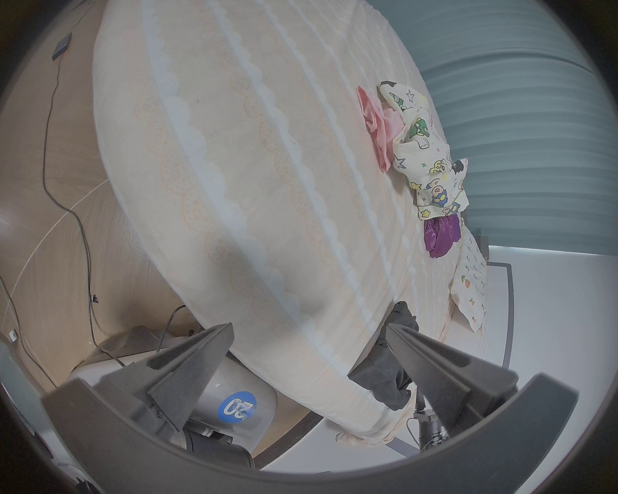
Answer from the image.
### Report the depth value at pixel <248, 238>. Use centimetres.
Looks like 11.8cm.

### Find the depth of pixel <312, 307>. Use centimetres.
Looks like 15.8cm.

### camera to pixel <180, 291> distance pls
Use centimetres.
That's 10.1cm.

